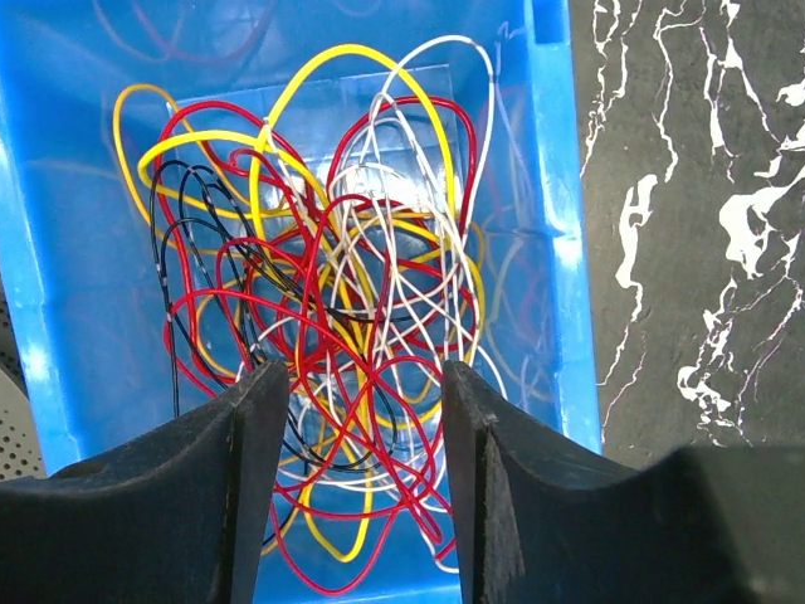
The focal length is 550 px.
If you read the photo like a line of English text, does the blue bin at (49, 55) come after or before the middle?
before
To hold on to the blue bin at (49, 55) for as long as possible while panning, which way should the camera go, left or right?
left
